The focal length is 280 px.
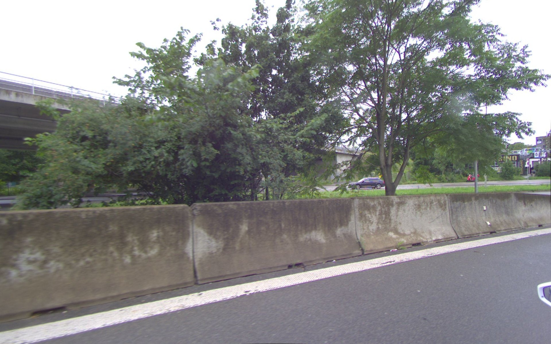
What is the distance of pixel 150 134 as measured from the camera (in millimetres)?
5966

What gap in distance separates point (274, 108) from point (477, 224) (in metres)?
6.01

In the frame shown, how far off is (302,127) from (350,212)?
11.1 ft

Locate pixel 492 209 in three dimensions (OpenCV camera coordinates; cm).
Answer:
(634, 102, 834)

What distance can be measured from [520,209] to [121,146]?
1070cm

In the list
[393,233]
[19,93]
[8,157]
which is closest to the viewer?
[393,233]

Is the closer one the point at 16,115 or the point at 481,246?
the point at 481,246

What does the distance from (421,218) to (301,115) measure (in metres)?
3.98

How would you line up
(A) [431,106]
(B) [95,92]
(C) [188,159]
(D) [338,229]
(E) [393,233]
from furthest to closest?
(A) [431,106]
(B) [95,92]
(E) [393,233]
(C) [188,159]
(D) [338,229]

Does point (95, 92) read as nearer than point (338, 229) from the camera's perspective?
No

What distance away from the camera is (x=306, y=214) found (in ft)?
15.6

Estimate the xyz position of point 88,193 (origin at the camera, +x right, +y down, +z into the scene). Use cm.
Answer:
(-381, 37, 568)

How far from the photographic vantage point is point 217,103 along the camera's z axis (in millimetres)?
4899

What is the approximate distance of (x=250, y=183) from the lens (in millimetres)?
6863

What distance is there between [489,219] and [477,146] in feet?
8.33

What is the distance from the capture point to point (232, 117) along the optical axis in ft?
18.9

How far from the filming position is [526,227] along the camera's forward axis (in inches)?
305

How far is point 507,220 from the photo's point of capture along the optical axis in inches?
308

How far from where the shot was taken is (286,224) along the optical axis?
179 inches

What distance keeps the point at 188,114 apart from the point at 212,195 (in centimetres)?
199

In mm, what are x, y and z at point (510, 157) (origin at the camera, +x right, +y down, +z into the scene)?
(43461, -2909, 52806)

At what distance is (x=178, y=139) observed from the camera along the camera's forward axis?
6095 mm

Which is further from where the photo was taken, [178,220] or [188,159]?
[188,159]
